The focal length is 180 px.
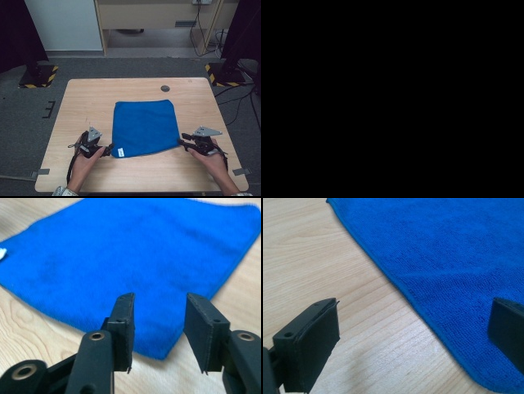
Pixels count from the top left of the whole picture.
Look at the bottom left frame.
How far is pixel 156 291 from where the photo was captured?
0.179 m

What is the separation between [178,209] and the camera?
27.0 centimetres

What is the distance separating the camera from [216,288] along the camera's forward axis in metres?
0.170

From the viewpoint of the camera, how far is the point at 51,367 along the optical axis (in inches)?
2.54

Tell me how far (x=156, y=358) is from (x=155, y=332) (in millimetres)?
23

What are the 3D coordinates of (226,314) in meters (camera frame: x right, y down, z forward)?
(0.085, 0.016, 0.151)

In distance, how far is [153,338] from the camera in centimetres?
14.9

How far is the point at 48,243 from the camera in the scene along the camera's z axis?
10.28 inches

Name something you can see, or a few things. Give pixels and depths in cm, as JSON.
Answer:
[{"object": "cloth", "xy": [135, 247], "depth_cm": 22.7}]

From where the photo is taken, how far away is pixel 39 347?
0.533ft

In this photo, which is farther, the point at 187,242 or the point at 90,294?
the point at 187,242

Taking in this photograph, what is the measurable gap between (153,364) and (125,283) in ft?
0.296

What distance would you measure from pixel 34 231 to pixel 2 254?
6.2 centimetres

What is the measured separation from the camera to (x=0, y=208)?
0.372 m

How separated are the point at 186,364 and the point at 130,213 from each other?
0.243 meters

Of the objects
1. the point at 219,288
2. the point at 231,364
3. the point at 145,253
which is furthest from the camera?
the point at 145,253

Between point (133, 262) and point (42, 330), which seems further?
point (133, 262)

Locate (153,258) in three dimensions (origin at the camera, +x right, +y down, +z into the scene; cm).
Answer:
(2.7, -4.5, 21.1)
